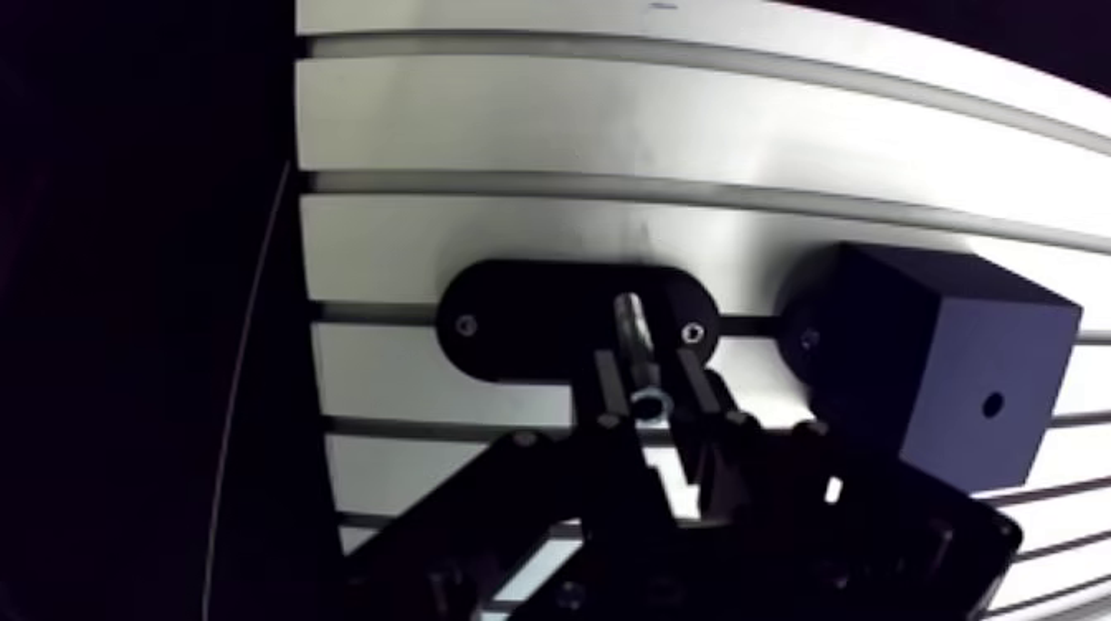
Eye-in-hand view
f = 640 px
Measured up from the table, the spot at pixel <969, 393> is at 7.0 cm.
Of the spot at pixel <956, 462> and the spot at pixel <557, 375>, the spot at pixel <956, 462> is higher.
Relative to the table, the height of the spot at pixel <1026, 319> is 7.0 cm.
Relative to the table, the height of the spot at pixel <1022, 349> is 7.0 cm.
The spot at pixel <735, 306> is 0.0 cm above the table.
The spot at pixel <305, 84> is 0.0 cm above the table.
